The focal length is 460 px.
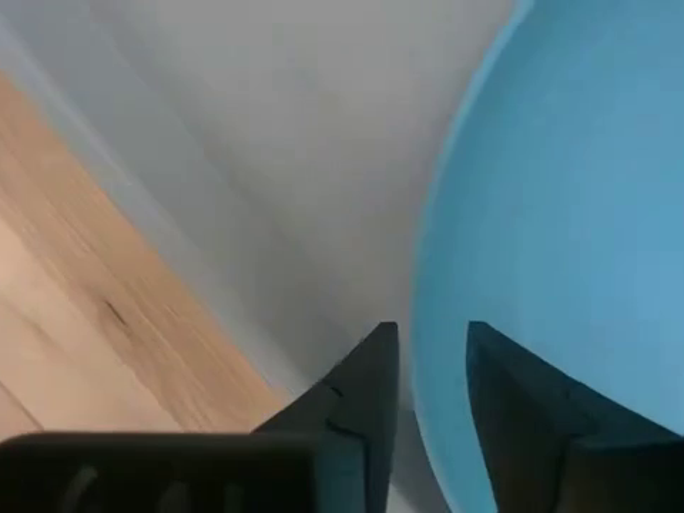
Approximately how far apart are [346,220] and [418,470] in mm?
79

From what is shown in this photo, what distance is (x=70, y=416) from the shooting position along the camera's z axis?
0.158 metres

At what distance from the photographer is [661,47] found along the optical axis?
0.107m

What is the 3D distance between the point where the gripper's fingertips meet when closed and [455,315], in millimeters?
20

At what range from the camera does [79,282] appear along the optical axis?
0.500 feet

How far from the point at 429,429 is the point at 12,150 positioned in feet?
0.490

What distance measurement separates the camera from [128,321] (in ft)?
0.495

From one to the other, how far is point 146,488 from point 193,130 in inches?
4.91

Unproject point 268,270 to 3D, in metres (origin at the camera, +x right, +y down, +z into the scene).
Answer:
(-0.022, 0.004, 0.144)

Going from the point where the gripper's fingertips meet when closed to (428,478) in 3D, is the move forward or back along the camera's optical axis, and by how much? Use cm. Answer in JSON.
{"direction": "forward", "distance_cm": 3.0}

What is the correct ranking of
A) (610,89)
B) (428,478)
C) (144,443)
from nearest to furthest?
(144,443) → (610,89) → (428,478)

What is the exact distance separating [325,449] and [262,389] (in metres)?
0.114

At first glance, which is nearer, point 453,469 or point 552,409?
point 552,409

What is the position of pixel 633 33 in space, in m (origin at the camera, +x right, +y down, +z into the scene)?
(0.072, -0.055, 0.107)

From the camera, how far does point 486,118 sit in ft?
0.378

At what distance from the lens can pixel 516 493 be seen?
0.072 m

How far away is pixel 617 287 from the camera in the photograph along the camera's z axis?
12.0cm

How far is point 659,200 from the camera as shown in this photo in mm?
115

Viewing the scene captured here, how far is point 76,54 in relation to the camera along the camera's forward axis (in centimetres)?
13.8

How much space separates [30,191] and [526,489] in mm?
158

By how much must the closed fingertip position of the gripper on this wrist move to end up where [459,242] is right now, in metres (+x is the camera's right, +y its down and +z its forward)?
(0.010, -0.023, 0.014)

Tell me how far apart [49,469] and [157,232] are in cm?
10.7

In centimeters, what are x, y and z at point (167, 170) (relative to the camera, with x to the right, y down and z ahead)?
(-5.0, -2.5, 14.0)

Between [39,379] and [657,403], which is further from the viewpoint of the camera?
[39,379]

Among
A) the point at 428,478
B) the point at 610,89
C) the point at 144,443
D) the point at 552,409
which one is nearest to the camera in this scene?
the point at 144,443

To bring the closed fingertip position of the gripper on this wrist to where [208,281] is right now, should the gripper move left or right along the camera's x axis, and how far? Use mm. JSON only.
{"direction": "left", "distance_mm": 61}

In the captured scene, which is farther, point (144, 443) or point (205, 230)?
point (205, 230)
